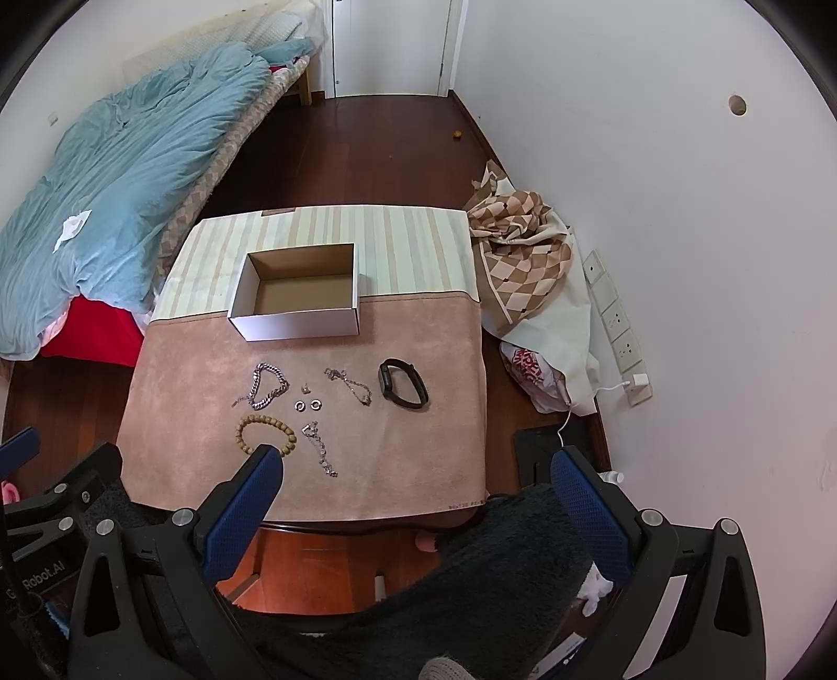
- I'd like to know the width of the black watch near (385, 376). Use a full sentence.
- The span of the black watch near (385, 376) from edge to edge is 55 mm.
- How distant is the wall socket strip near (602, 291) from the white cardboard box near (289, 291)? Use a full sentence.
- A string stretched from the white cardboard box near (289, 291) to the wall socket strip near (602, 291) would measure 782 mm.
